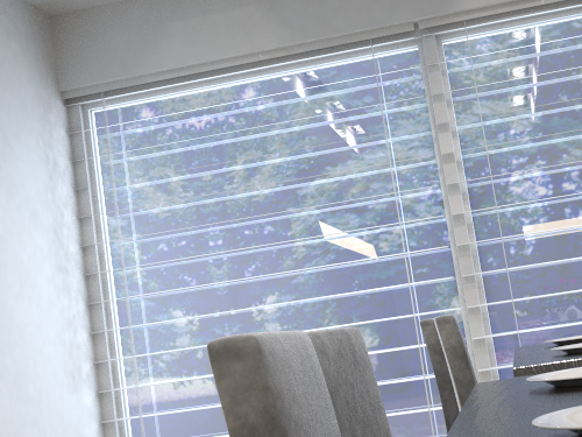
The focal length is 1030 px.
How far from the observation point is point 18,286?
4302 millimetres

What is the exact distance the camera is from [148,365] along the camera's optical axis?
4982 mm

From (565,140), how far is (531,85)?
0.97 feet

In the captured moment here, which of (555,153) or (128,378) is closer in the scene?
(555,153)

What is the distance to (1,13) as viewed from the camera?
4553 millimetres

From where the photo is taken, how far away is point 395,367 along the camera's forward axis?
473 centimetres

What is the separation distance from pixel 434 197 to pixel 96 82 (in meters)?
1.72

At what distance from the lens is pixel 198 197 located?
16.4ft

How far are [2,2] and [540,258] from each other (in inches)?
105

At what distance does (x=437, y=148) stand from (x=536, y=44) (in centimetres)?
66

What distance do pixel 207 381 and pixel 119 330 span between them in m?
0.51

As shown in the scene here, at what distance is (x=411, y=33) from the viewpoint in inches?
188

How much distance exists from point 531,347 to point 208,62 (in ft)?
8.06

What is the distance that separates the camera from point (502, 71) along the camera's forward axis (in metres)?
4.74

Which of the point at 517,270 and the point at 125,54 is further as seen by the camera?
the point at 125,54

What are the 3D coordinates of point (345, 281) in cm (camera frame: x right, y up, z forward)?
(25, -29, 481)

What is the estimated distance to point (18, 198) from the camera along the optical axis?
443 centimetres

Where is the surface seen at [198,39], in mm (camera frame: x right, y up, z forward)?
(-441, 856, 4898)

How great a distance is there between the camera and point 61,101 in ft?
16.5

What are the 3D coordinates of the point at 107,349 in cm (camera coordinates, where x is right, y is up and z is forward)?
(-88, -62, 496)

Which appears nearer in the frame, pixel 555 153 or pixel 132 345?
pixel 555 153
